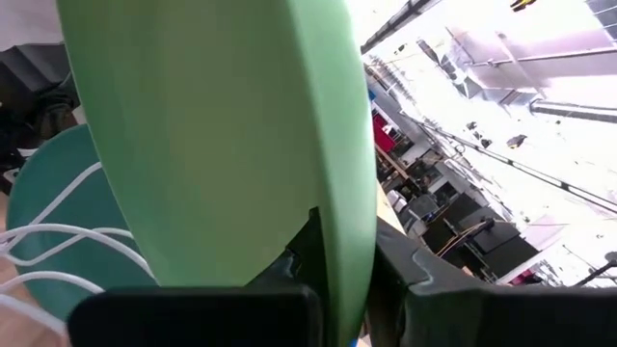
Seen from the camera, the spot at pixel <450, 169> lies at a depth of 4.85 metres.
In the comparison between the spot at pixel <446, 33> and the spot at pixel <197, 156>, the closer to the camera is the spot at pixel <197, 156>.
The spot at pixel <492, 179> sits 4.72 metres from the camera.
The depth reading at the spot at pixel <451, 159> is 4.86 metres.
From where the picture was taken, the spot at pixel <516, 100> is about 4.37 metres away.
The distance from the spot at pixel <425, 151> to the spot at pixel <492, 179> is 1.06 metres.
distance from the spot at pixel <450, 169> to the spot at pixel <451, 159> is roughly 0.15 metres
